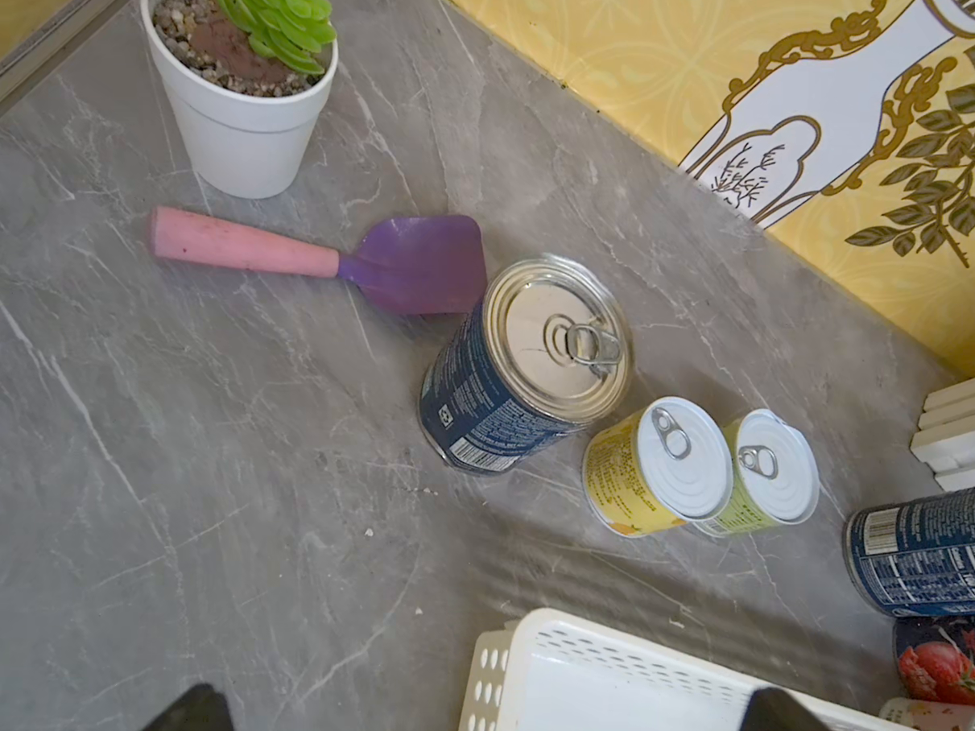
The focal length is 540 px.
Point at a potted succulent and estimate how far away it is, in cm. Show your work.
Position in the image: (234, 8)
Edges: (166, 93), (336, 39)
Apparent size = √((336 − 166)² + (93 − 39)²) = 178 px
Real size ≈ 8.9 cm
Distance = focal length × real size ÷ apparent size = 540 × 8.9 ÷ 178 = 27.0 cm
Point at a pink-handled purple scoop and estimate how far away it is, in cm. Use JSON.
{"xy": [417, 262], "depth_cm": 36.4}
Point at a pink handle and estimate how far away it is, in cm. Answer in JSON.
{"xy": [202, 239], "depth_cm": 29.2}
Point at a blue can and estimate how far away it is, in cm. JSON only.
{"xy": [969, 551], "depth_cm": 37.3}
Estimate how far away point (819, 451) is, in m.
0.486
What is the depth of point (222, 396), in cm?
30.1
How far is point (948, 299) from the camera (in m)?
0.589
